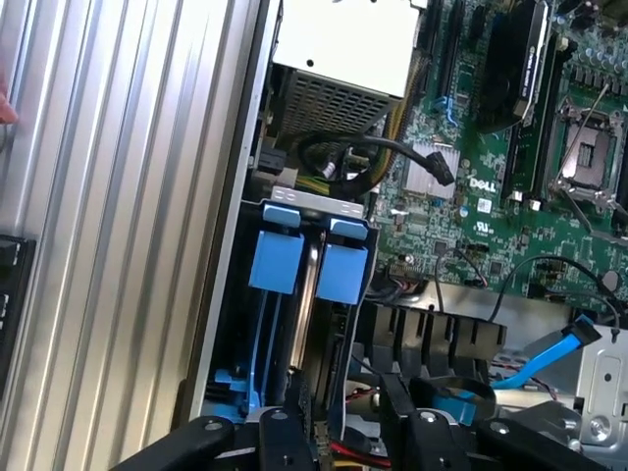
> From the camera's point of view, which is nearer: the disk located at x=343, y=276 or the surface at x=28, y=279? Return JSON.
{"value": "disk located at x=343, y=276"}
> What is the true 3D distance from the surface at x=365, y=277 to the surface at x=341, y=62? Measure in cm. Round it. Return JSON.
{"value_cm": 10}
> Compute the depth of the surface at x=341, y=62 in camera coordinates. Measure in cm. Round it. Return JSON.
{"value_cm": 17}
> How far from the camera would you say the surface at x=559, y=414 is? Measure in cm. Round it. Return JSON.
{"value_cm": 21}
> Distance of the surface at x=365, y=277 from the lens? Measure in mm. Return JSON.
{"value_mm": 188}
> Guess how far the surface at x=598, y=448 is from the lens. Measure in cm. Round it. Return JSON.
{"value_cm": 28}
